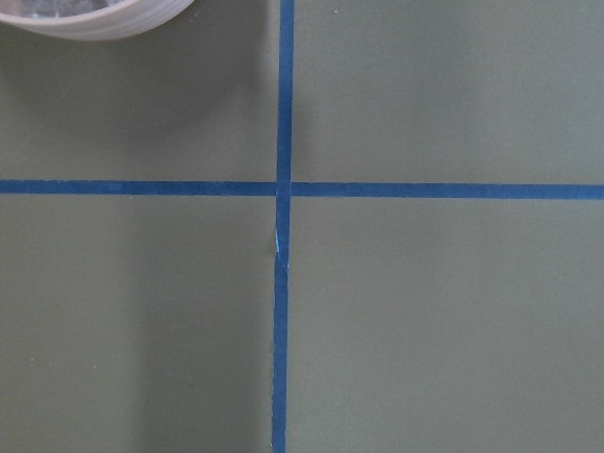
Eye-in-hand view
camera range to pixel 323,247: 34 centimeters
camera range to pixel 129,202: 34 centimeters
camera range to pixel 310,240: 34 centimeters
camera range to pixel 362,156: 34 centimeters
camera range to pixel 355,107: 34 centimeters
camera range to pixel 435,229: 33 centimeters
